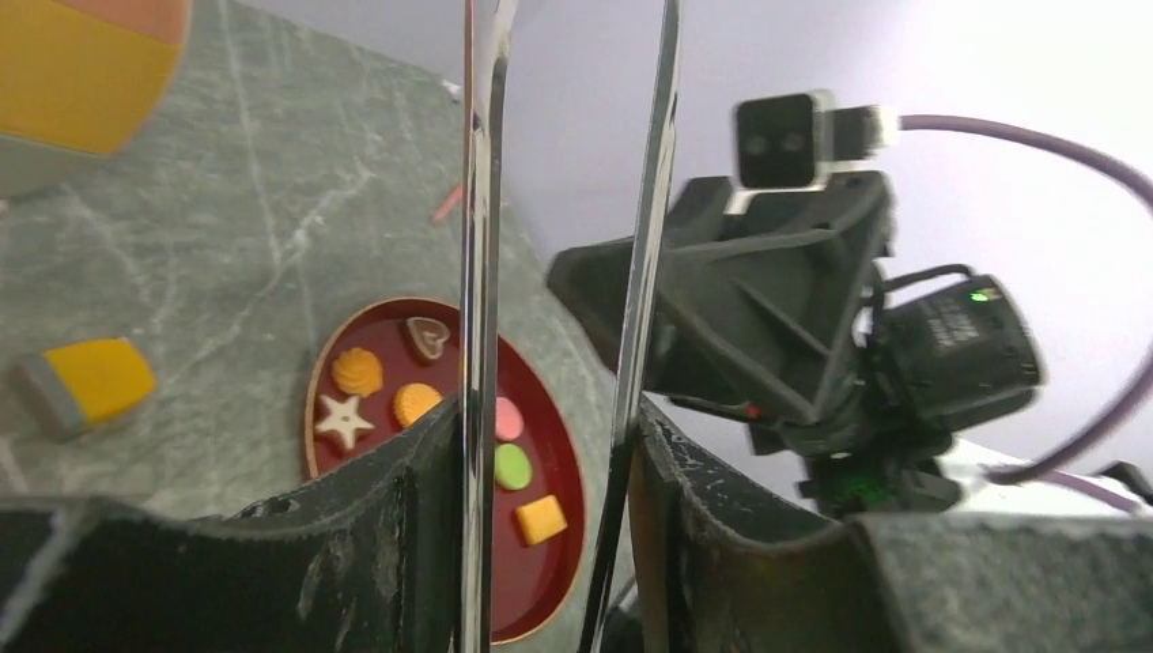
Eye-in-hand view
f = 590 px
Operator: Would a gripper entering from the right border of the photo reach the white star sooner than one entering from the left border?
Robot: no
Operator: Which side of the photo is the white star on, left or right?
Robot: left
